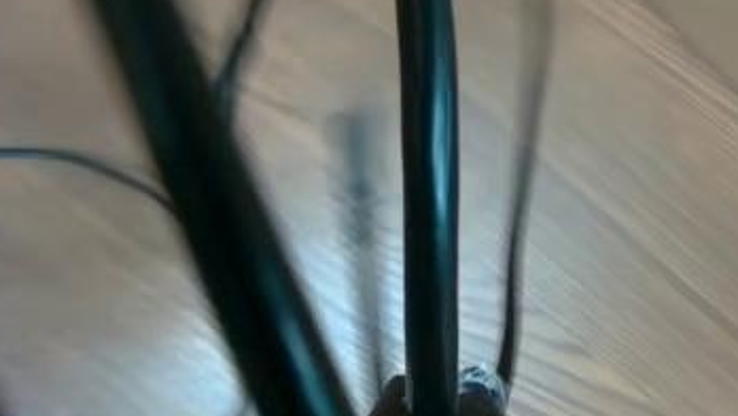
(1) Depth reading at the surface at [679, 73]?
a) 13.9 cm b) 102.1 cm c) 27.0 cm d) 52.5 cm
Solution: d)
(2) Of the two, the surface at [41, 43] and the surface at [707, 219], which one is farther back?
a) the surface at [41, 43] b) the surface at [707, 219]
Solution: b)
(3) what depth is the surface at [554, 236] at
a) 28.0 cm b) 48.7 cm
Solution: b)
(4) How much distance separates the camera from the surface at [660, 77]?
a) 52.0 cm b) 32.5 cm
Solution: a)
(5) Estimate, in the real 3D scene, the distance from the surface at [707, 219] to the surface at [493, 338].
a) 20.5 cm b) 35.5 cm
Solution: a)
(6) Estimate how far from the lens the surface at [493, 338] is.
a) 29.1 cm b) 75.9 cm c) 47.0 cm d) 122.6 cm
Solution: c)
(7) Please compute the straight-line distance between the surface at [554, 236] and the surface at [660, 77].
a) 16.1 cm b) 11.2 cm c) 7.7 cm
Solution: a)
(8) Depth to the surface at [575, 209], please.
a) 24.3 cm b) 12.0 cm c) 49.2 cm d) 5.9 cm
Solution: c)
